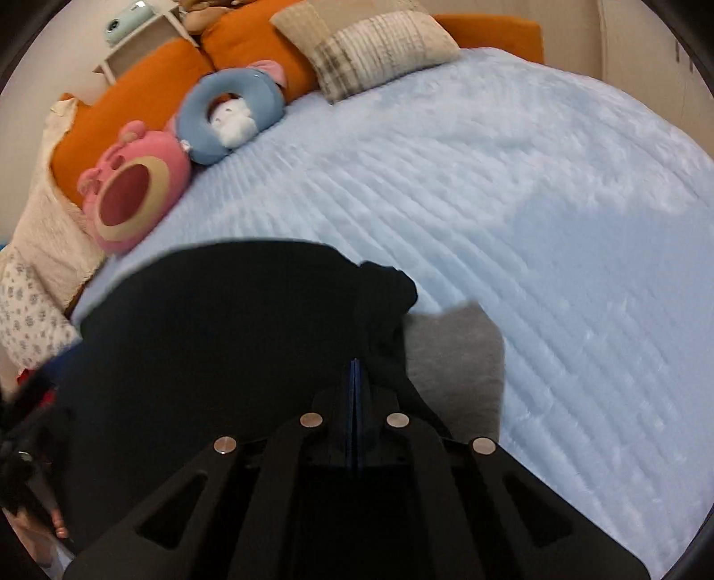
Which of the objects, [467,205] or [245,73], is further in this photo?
[245,73]

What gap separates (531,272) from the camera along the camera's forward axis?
0.561ft

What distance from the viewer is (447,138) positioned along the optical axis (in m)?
0.277

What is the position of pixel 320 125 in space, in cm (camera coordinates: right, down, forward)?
(-7.1, -32.7, 44.7)

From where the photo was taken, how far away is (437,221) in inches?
8.59

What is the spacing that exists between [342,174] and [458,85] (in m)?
0.316

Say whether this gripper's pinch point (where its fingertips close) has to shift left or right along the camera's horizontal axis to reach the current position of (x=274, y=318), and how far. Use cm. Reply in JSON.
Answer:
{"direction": "left", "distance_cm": 4.8}

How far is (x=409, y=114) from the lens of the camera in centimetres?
34.4

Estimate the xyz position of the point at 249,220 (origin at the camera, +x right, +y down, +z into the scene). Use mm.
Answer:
(-139, -99, 326)

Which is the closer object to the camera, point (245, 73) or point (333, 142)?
point (333, 142)

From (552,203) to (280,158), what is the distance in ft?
1.317

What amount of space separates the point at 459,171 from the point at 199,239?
36.3 centimetres

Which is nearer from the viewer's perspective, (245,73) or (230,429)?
(230,429)

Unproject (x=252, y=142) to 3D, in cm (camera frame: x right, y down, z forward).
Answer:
(-24.8, -36.6, 54.3)

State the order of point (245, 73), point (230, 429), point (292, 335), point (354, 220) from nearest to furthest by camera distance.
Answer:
1. point (230, 429)
2. point (292, 335)
3. point (354, 220)
4. point (245, 73)

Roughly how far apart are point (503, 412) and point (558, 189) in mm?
207

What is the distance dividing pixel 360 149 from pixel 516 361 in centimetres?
30.7

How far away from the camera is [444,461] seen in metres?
0.061

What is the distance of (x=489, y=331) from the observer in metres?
0.150

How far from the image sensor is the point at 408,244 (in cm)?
21.6

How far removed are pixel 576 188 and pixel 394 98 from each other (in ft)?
1.252

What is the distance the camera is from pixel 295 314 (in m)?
0.151

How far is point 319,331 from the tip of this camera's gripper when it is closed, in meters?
0.033

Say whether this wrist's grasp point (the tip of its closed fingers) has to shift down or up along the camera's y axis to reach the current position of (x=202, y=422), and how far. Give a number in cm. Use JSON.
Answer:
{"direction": "down", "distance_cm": 2.9}

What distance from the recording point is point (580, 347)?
135mm

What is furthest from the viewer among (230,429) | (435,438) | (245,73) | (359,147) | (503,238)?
(245,73)

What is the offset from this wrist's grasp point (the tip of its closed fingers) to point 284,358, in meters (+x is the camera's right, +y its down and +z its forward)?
(-0.039, -0.005, 0.008)
